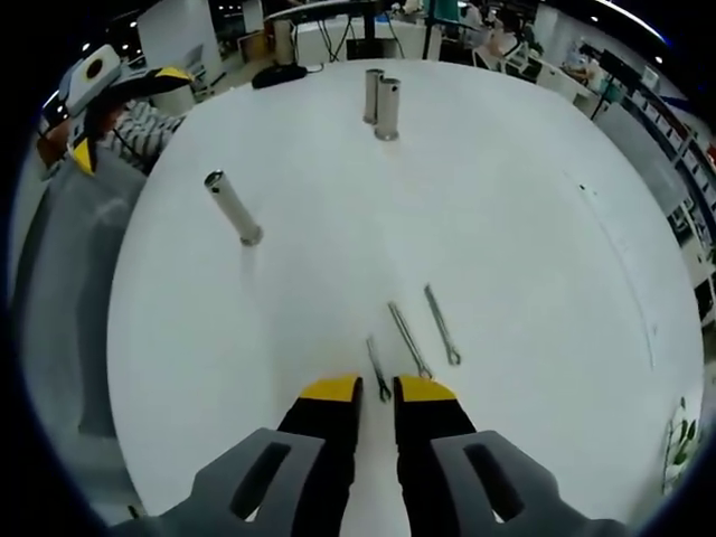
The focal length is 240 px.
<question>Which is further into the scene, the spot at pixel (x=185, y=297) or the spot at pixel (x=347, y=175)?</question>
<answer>spot at pixel (x=347, y=175)</answer>
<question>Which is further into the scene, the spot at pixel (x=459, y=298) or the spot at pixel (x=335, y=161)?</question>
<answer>spot at pixel (x=335, y=161)</answer>
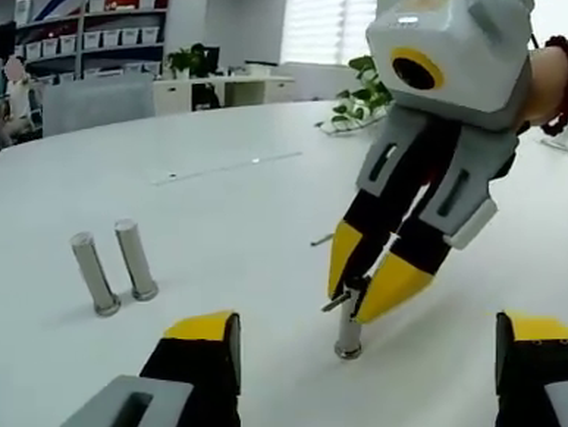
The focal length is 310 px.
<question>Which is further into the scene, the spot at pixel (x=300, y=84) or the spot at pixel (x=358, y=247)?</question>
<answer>spot at pixel (x=300, y=84)</answer>
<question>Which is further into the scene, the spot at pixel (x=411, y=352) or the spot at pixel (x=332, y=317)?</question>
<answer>spot at pixel (x=332, y=317)</answer>
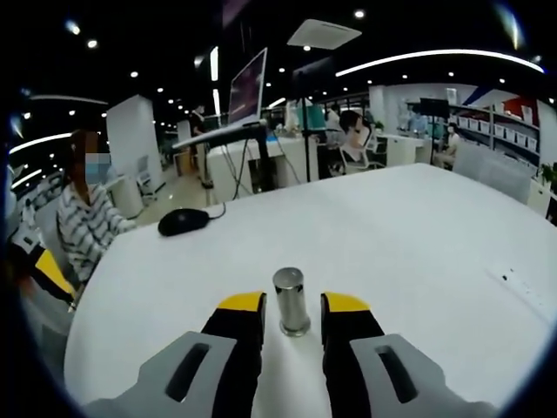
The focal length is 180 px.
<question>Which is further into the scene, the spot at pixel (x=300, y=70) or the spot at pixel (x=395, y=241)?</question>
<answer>spot at pixel (x=300, y=70)</answer>
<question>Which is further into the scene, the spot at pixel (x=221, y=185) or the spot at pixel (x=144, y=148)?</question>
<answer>spot at pixel (x=144, y=148)</answer>
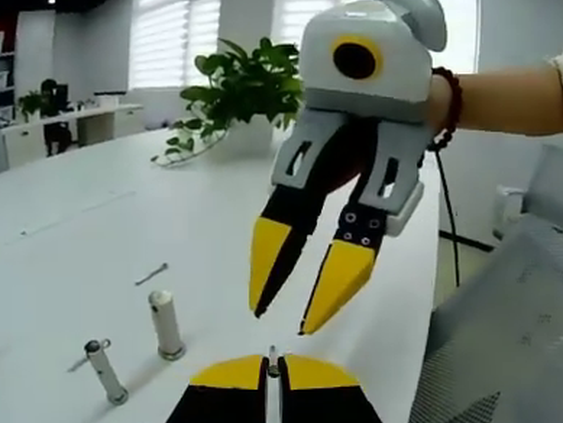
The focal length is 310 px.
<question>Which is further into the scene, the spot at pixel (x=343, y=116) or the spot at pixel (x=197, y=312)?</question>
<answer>spot at pixel (x=197, y=312)</answer>
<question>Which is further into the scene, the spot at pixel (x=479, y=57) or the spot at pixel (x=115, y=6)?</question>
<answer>spot at pixel (x=115, y=6)</answer>
